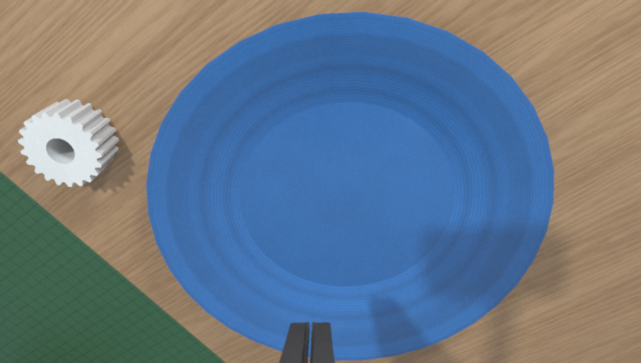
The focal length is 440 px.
### In this wrist-cam shot, is the gear at column 78, row 132 on the left or the right side of the fingers?
[1] right [2] left
[2]

### Give the lateral move that would center the gripper on the plate at column 351, row 184. [mm]
18 millimetres to the right.

### The spot at column 159, row 102 — how much sideways and how much up or down to line up?
[1] 86 millimetres to the right, then 47 millimetres up [2] 86 millimetres to the left, then 47 millimetres up [3] 86 millimetres to the left, then 47 millimetres down [4] 86 millimetres to the right, then 47 millimetres down
[2]

### Determine whether the gripper is lined up with the spot at column 490, row 17 to a tolerance of 50 millimetres.
[1] Yes [2] No
[2]

